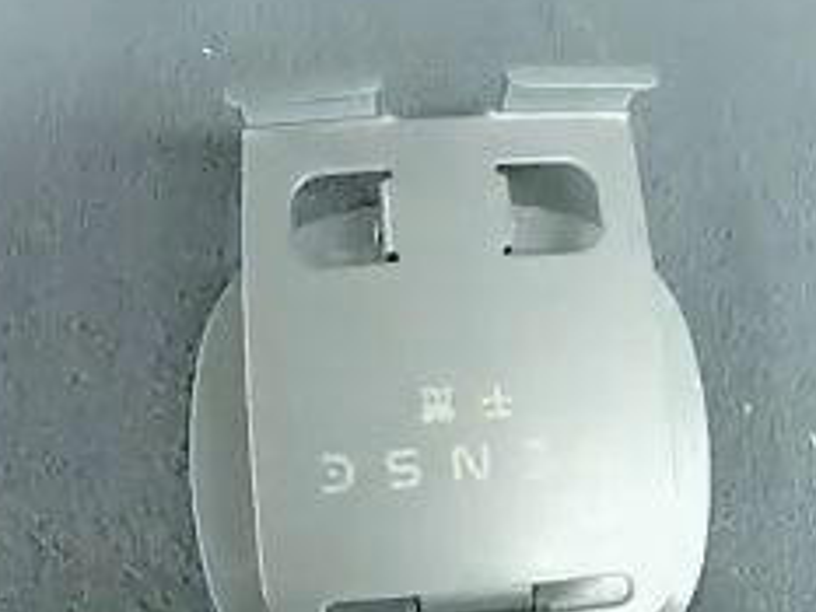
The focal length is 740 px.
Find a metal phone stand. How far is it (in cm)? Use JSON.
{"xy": [450, 463], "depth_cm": 9.6}
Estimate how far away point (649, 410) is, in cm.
9.9
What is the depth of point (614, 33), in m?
0.124
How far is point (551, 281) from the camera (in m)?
0.100
